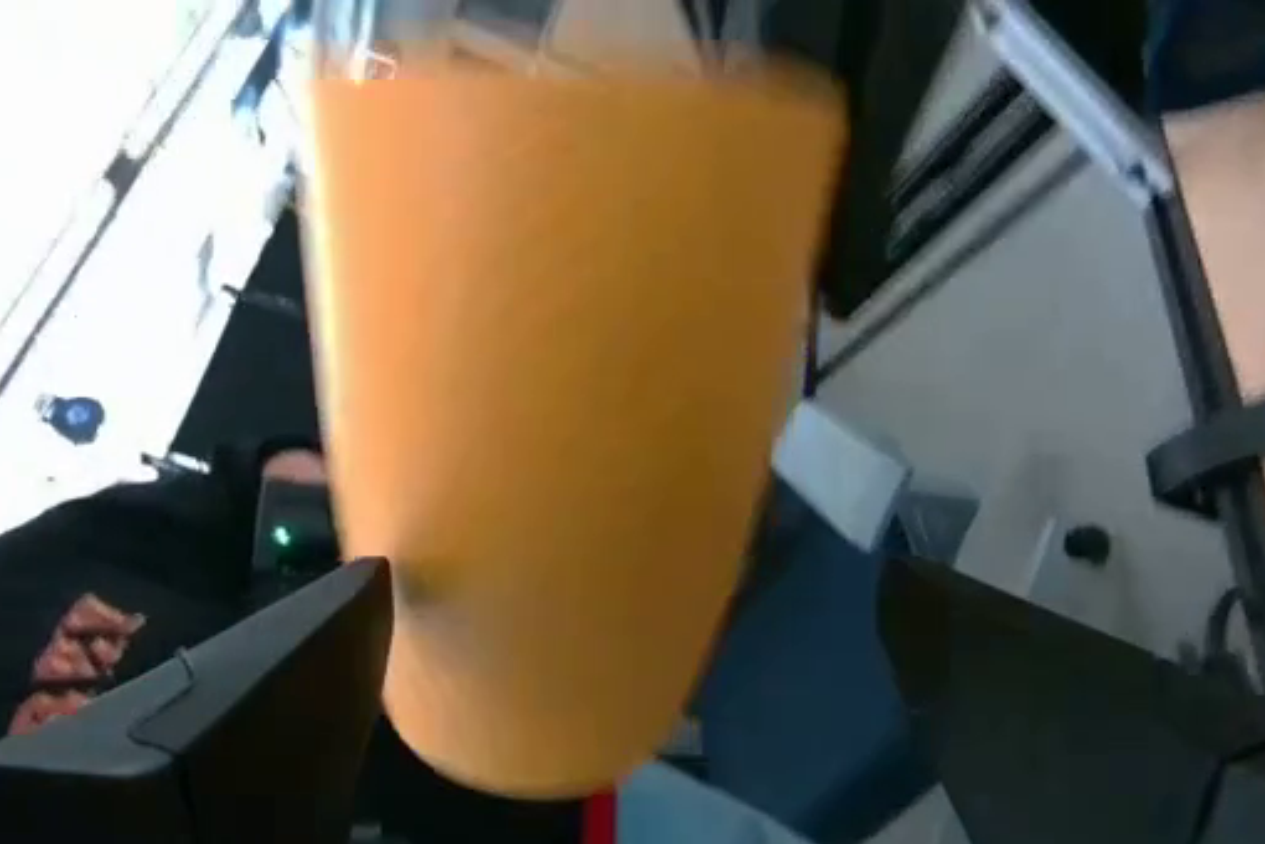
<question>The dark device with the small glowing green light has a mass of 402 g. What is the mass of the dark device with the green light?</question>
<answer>The device with the green light has a mass of 402 g.</answer>
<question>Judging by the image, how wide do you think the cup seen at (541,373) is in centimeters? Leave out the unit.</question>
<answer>6.4</answer>
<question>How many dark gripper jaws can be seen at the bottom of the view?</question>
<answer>two</answer>
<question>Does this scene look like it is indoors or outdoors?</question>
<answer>indoors</answer>
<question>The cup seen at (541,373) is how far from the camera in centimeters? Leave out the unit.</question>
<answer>9.6</answer>
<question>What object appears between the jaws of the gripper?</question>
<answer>an orange cup</answer>
